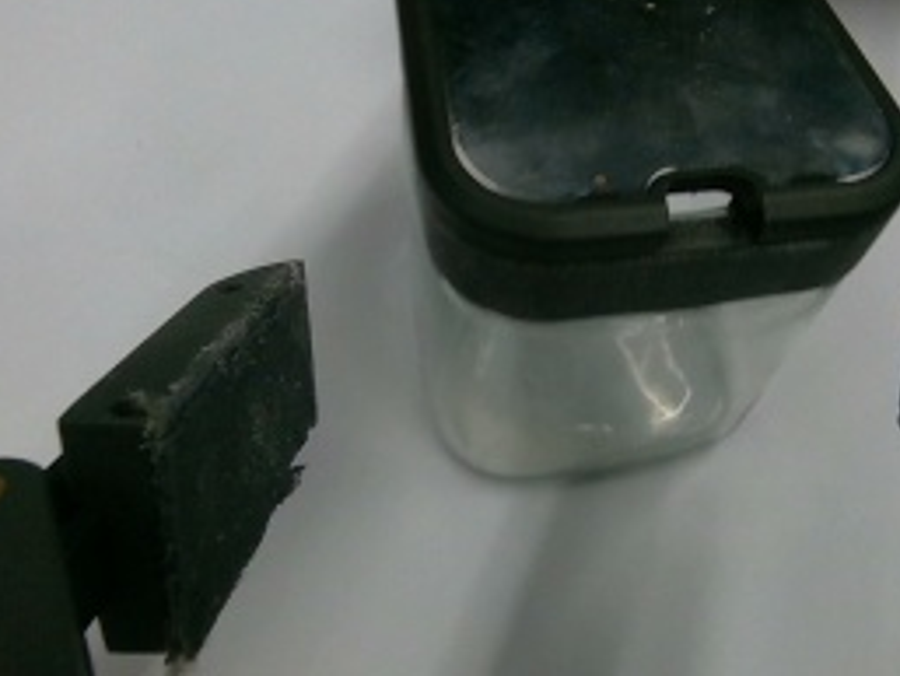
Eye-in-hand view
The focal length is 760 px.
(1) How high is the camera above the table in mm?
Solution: 165
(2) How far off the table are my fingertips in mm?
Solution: 70
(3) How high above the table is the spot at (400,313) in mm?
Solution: 0
